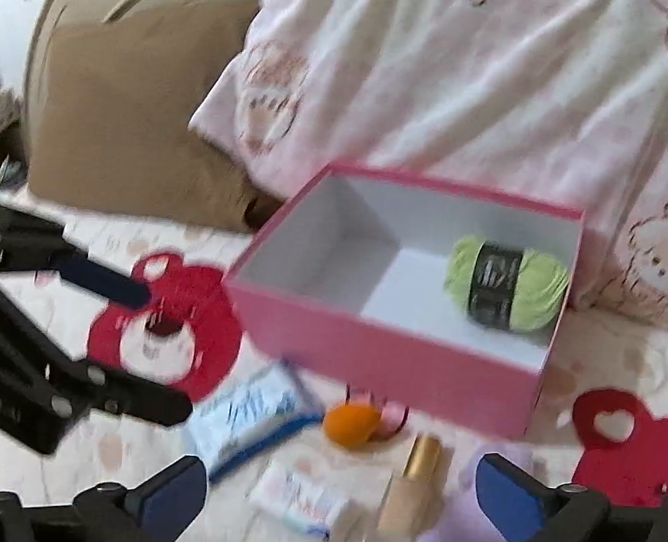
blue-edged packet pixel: (249, 416)
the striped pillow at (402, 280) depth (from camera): Not visible.
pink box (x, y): (386, 349)
